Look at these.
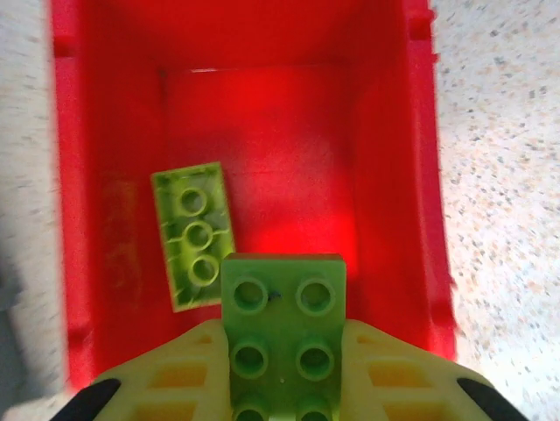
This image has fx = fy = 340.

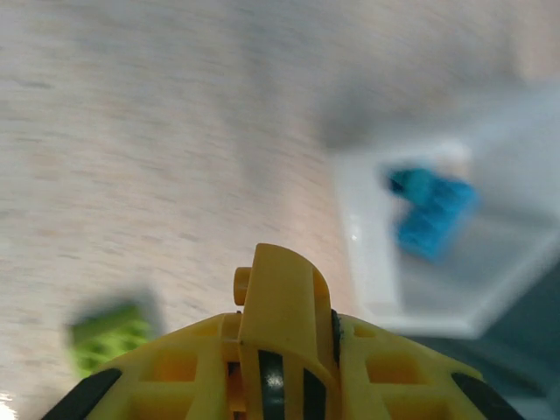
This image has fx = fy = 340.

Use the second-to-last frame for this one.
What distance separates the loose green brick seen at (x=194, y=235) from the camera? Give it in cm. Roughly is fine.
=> 16 centimetres
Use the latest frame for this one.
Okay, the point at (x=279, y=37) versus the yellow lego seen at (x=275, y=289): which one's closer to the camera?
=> The yellow lego seen at (x=275, y=289)
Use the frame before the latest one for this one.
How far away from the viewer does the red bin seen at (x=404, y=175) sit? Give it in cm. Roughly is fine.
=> 12 centimetres
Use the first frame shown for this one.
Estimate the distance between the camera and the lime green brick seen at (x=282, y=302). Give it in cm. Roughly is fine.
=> 8 centimetres
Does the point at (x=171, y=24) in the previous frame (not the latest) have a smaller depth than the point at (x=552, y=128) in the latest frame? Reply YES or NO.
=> YES
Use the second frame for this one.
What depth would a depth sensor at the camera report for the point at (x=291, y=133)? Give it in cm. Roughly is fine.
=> 20 centimetres
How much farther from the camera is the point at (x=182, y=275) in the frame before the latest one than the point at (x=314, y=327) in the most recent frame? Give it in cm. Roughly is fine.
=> 9 centimetres
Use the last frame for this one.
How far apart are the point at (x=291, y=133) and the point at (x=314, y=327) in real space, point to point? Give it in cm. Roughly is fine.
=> 14 centimetres
